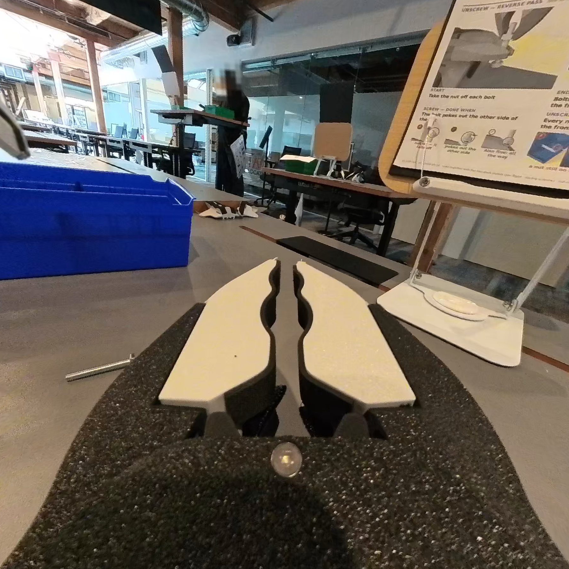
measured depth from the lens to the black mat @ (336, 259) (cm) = 52
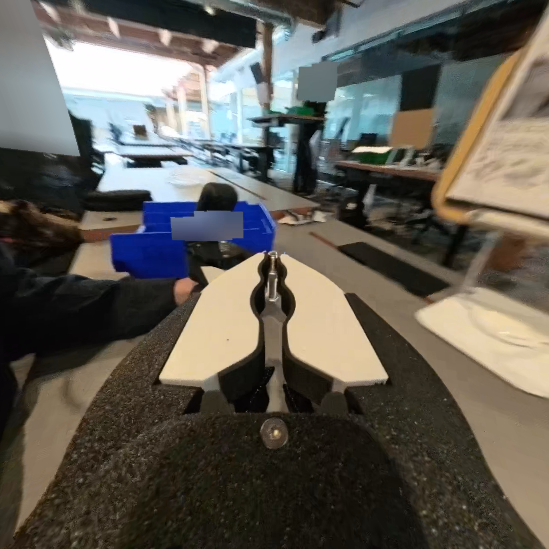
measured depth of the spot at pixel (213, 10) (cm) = 390
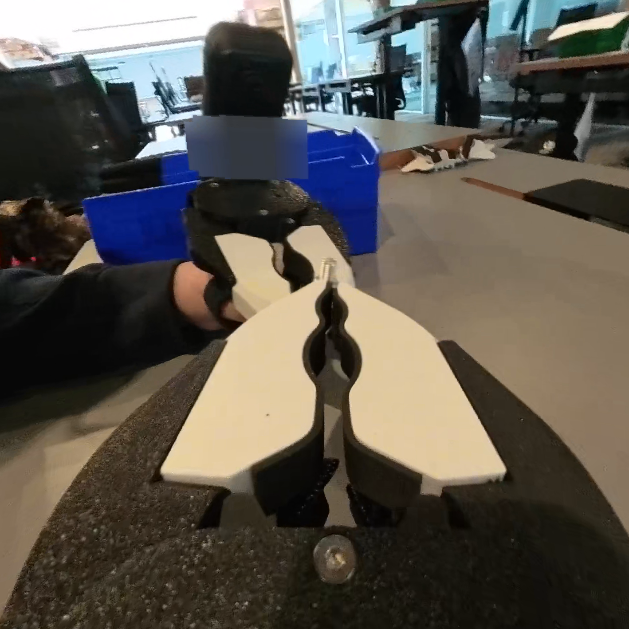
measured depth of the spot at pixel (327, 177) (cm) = 33
